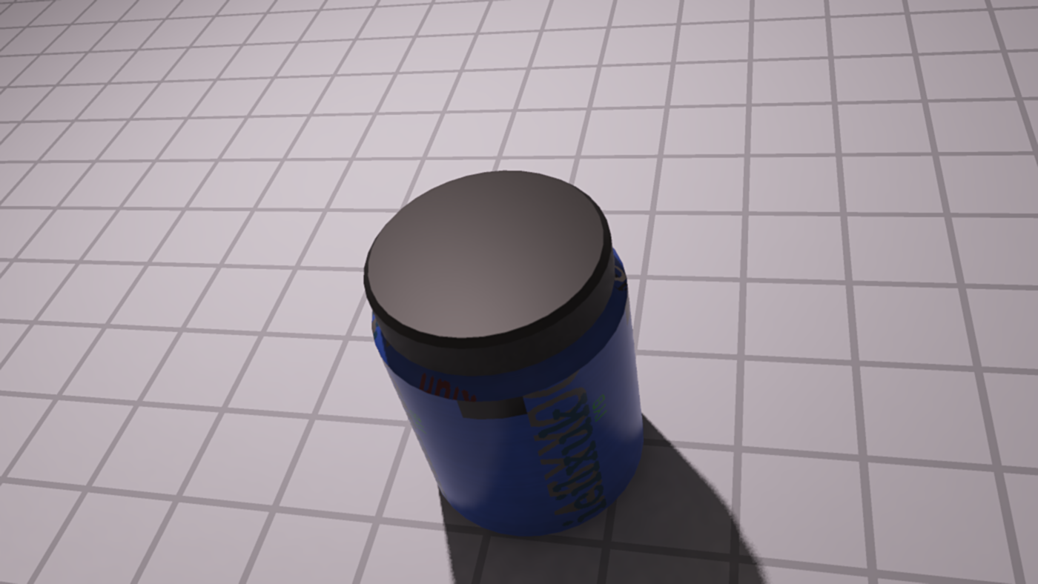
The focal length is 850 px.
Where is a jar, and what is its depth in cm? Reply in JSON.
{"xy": [511, 347], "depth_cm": 21.1}
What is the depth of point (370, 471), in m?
0.308
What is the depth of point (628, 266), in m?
0.357
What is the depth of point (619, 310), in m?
0.234
